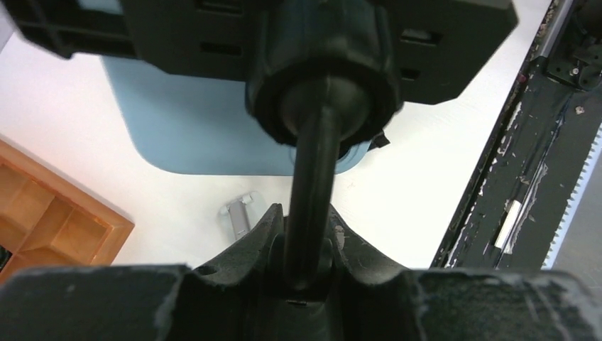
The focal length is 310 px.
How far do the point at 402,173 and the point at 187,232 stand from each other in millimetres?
309

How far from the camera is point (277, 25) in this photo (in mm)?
54

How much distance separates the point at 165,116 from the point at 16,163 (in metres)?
0.45

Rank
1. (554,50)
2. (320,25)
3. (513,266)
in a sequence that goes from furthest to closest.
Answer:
(554,50), (513,266), (320,25)

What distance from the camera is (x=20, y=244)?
37.7cm

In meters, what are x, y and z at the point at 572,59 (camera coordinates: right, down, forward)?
(0.379, -0.159, 0.432)

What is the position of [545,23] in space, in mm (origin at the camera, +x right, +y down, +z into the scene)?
(353, -217, 447)

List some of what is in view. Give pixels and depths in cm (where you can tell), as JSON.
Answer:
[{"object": "phone", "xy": [206, 128]}, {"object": "stand stem", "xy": [316, 177], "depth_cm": 6.2}]

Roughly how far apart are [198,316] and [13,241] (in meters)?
0.51

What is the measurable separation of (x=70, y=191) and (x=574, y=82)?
709 millimetres

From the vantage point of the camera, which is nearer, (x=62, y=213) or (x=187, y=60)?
(x=187, y=60)

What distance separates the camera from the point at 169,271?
0.115 ft

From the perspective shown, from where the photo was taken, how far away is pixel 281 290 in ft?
0.30

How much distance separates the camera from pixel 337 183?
426 millimetres

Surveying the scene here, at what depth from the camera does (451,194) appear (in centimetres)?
42.3

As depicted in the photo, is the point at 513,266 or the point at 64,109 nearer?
the point at 513,266

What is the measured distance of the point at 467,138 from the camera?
1.413 ft

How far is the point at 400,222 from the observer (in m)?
0.42
